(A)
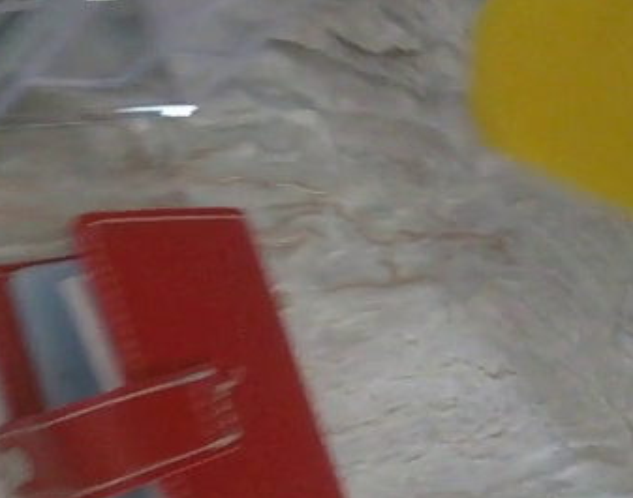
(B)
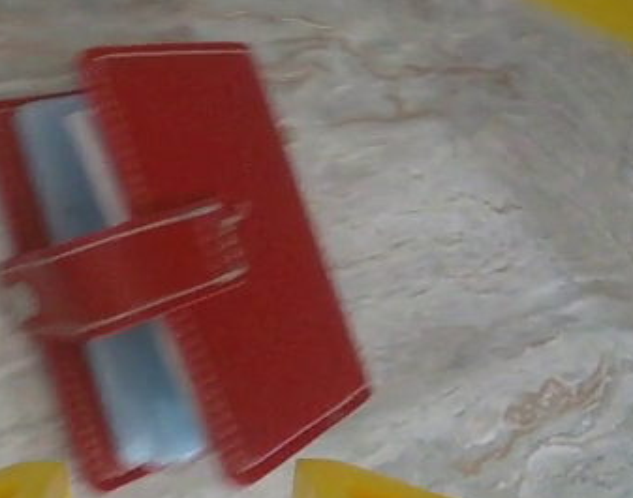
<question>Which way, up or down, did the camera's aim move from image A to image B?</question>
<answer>down</answer>
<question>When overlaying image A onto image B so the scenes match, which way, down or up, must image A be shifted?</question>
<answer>up</answer>
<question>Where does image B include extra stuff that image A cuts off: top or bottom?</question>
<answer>bottom</answer>
